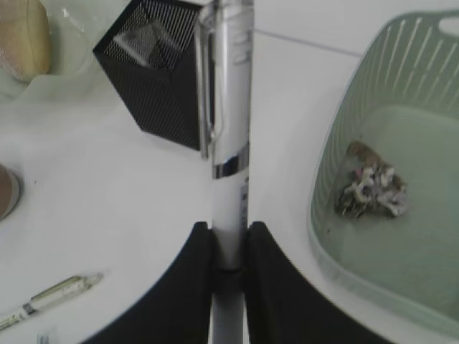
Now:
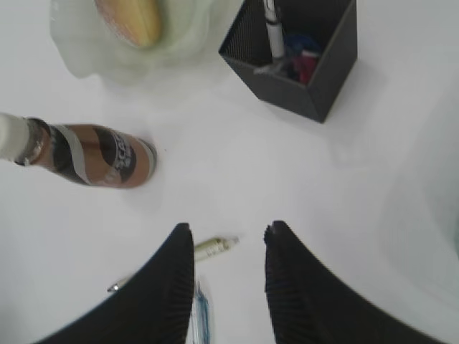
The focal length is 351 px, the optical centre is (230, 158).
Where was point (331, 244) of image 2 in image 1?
hidden
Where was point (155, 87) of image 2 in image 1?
[35, 119]
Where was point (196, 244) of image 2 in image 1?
[51, 284]
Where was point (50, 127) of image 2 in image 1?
out of view
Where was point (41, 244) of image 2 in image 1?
out of view
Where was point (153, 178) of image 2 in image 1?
[12, 211]
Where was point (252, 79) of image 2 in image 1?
[130, 92]
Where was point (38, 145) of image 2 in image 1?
out of view
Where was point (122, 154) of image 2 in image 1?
out of view
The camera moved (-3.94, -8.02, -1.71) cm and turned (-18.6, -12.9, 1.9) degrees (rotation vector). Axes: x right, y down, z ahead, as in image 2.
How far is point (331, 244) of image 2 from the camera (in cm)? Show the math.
In image 1: hidden, so can't triangulate
Estimated depth ≈ 30.8 cm
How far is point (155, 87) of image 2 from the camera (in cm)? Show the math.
In image 1: (35, 119)
Lens distortion: small
With the camera's turn undone = (35, 119) rotated by (18.6, 12.9, -1.9) degrees = (114, 10)
Shift in y = 10 − 87 = -77 px
Pixels from centre = 10 − 158 = -148 px
Depth = (focal length × move down − pixels from centre × move ahead) ÷ shift = (351 × (-8.02) − (-148) × (-1.71)) ÷ (-77) = (-2815.02 − 253.08) ÷ (-77) = -3068.1 ÷ (-77) = 39.8 cm
